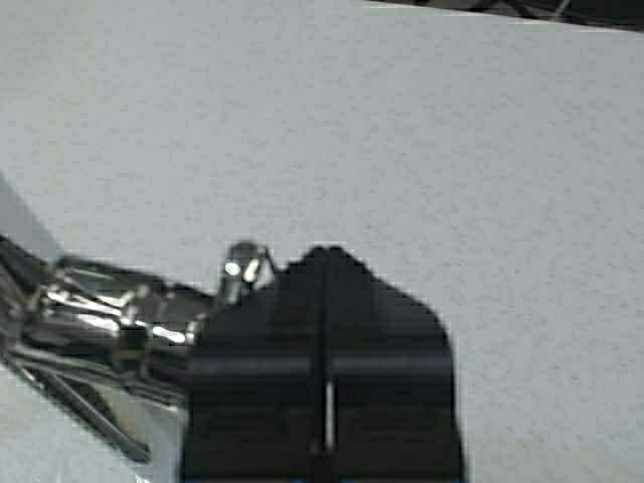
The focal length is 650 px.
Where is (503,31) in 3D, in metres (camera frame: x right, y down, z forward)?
(0.131, -0.166, 0.549)

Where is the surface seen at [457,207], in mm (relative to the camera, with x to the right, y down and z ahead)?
(74, -12, 447)

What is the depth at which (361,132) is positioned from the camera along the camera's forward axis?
19.49 inches

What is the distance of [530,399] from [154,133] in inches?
13.45

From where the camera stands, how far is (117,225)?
18.02 inches

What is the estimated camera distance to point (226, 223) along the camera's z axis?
1.492ft

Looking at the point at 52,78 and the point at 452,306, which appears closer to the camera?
the point at 452,306

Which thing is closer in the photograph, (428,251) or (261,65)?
(428,251)

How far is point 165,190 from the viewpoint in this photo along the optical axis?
47.5 centimetres

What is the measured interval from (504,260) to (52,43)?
1.478 feet

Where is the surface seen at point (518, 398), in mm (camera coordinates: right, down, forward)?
(96, 98, 366)

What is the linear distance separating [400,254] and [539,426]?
138 millimetres

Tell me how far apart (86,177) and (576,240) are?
1.173 feet

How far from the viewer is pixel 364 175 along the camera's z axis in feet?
1.545

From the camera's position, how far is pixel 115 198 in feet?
1.555

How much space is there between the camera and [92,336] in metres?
0.192

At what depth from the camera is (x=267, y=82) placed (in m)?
0.536

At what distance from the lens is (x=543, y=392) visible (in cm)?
36.6

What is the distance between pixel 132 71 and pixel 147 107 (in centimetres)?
5.1

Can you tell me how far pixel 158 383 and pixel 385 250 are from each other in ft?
0.844
